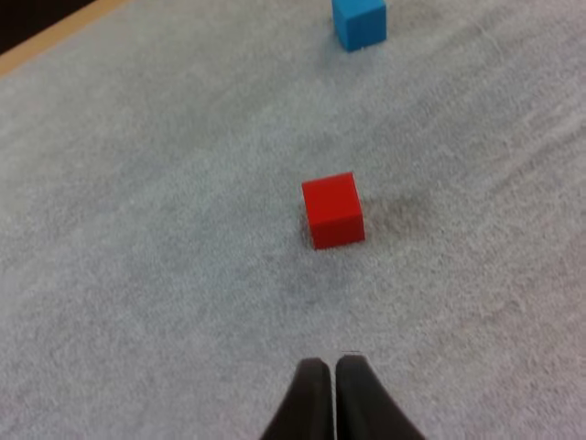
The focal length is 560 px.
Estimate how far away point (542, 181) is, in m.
0.42
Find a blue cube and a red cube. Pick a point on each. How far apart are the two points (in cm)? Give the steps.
Blue cube: at (359, 22), depth ≈ 49.9 cm
Red cube: at (332, 209), depth ≈ 39.1 cm
Gap in the image plane ≈ 17.3 cm
Depth gap = 49.9 - 39.1 = 10.8 cm
Distance = √(gap in the image plane² + depth gap²) = √(17.3² + 10.8²) = 20.4 cm
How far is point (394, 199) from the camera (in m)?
0.43
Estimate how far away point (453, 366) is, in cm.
36.2
